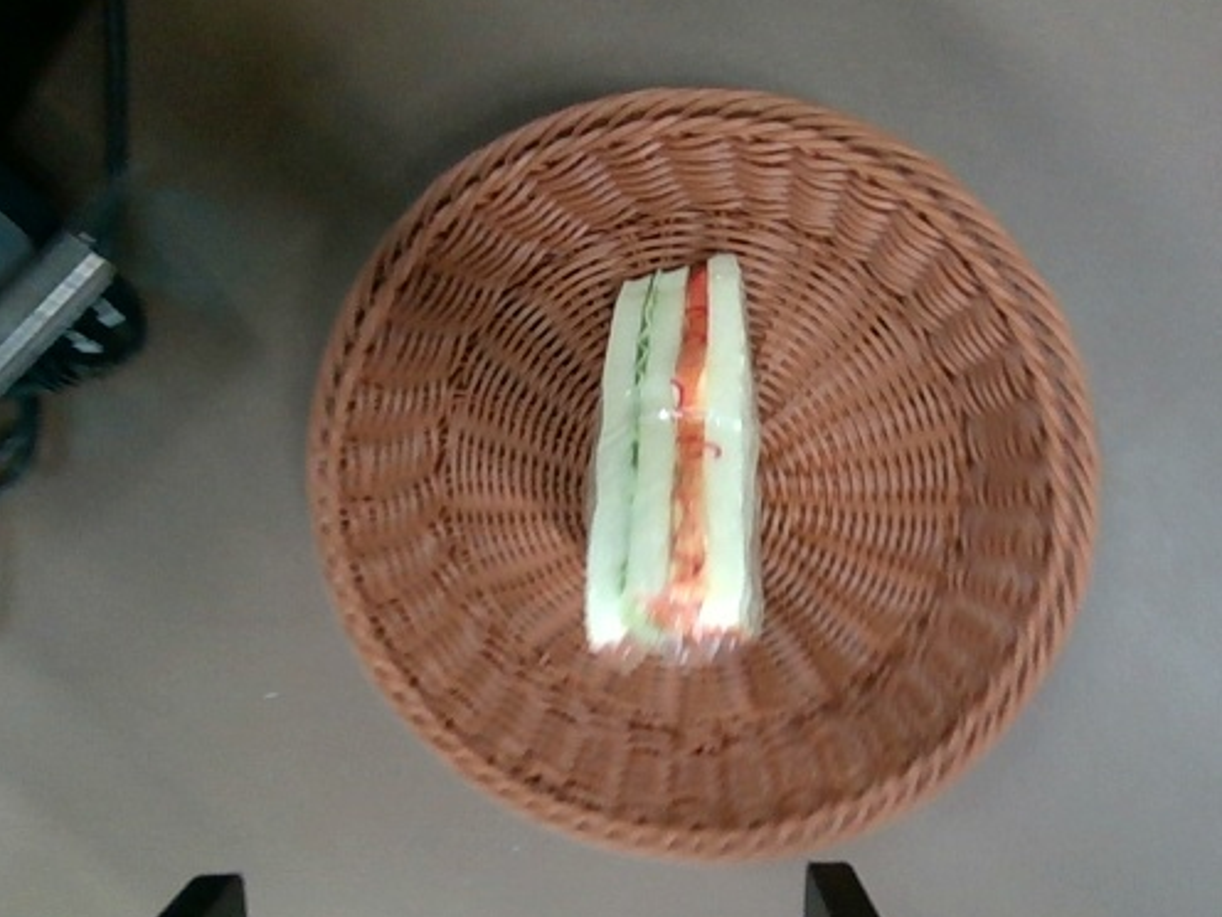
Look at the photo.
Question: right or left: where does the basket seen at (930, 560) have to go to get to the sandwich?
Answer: Left

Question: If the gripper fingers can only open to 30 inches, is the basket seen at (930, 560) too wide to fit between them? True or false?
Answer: False

